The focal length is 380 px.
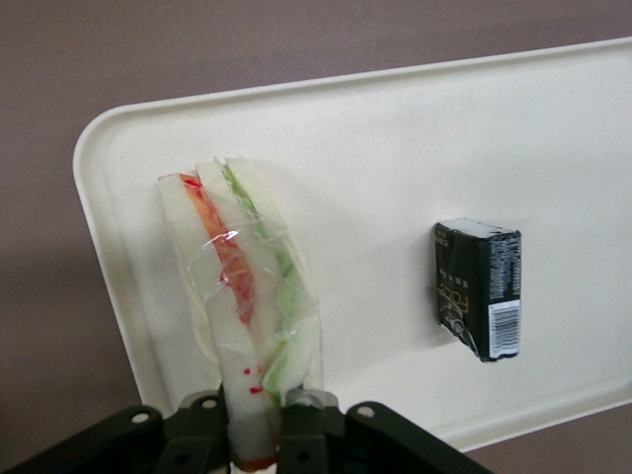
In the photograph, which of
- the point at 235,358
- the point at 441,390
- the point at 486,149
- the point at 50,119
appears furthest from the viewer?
the point at 441,390

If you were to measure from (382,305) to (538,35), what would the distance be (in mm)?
198

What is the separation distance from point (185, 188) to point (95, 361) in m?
0.129

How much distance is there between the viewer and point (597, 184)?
0.267 metres

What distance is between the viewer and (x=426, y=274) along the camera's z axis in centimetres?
25.6

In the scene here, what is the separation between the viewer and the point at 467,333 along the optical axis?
225 millimetres

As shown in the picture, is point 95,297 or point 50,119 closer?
point 50,119

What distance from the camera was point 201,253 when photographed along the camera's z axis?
0.139 meters

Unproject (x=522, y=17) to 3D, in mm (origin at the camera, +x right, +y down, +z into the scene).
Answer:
(126, -139, 235)

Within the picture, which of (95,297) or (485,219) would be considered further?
(485,219)

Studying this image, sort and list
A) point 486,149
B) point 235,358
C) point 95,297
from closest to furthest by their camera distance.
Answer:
point 235,358 → point 95,297 → point 486,149

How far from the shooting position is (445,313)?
247 mm

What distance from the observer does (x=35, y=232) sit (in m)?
0.211

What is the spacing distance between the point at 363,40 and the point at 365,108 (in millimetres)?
38

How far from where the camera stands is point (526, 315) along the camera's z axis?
0.279 metres

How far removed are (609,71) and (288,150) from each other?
0.220 m

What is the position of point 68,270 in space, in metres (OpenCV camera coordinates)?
(-0.143, 0.016, 0.218)

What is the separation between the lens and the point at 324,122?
0.738ft

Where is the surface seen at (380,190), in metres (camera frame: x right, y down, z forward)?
(0.039, -0.032, 0.239)

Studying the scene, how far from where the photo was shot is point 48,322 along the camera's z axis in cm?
22.1

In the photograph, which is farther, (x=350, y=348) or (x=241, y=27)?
(x=350, y=348)

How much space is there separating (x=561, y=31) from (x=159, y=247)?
0.282 metres

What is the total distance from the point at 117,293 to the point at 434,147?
0.209m
